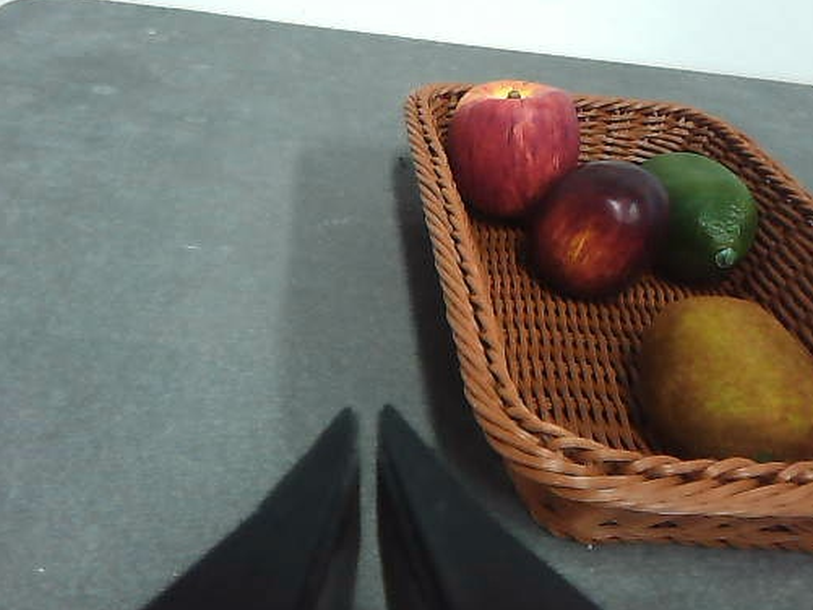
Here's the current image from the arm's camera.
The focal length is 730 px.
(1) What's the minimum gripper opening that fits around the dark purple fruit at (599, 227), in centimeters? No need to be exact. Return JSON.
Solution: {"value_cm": 7}
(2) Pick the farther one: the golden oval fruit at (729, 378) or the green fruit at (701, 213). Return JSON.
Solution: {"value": "green fruit"}
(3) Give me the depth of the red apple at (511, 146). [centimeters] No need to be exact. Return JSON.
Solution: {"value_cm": 37}
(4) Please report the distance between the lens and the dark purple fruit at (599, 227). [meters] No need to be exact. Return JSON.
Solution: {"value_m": 0.33}
